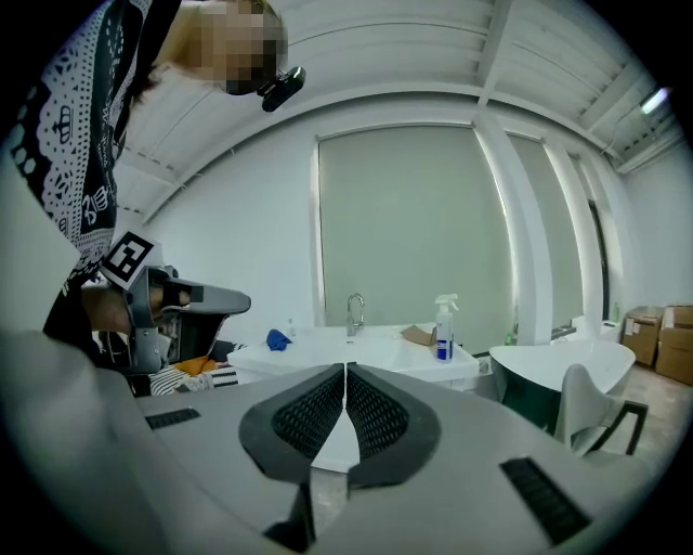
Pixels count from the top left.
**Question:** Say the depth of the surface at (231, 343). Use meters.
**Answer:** 1.212

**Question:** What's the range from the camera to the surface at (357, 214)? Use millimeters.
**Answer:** 1204

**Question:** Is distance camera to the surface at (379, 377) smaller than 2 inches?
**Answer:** Nope

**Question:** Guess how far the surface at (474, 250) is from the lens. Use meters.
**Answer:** 1.023

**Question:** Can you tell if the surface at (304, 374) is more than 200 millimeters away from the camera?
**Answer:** Nope

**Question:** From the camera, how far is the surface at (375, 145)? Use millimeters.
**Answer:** 1185

